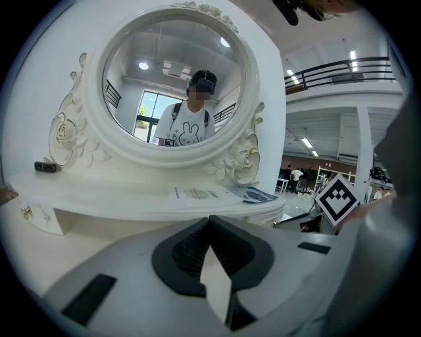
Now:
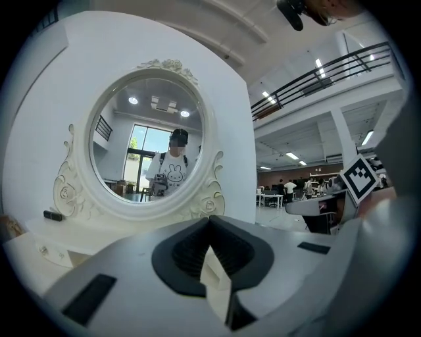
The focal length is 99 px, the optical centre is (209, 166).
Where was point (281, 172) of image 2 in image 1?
[291, 158]
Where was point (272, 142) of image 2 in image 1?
[289, 123]
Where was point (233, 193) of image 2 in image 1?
[263, 156]
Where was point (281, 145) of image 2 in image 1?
[299, 129]
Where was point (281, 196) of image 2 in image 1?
[286, 181]
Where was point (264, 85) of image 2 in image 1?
[290, 63]
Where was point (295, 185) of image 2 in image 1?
[301, 174]
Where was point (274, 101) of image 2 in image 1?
[298, 82]
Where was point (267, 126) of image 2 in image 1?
[289, 104]
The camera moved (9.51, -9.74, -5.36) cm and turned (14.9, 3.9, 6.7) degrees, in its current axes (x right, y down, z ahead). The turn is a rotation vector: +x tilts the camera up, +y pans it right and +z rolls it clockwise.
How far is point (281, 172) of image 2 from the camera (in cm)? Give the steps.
In image 1: (291, 158)
Lens distortion: too large to triangulate
Depth by eye: about 564.3 cm
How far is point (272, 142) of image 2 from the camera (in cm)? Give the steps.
In image 1: (289, 123)
Lens distortion: too large to triangulate
Depth by eye: about 325.3 cm
